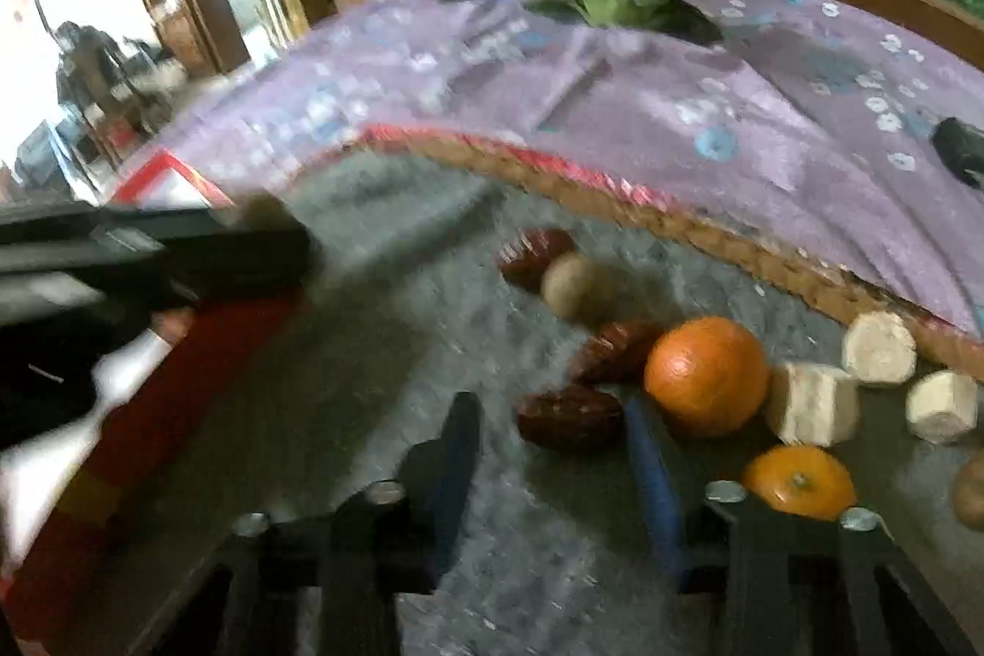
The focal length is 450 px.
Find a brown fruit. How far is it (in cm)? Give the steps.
Position in the image: (575, 418)
Edges: (569, 386), (569, 452)
Span in pixels = 452 − 386 = 66 px
True span ≈ 1.9 cm
Depth = focal length × true span ÷ span in pixels = 450 × 1.9 ÷ 66 = 13.0 cm
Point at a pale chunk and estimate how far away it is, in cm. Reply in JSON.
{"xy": [812, 404], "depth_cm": 10.2}
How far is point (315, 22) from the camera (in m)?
1.668
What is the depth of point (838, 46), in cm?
29.6
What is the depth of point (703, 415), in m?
0.105
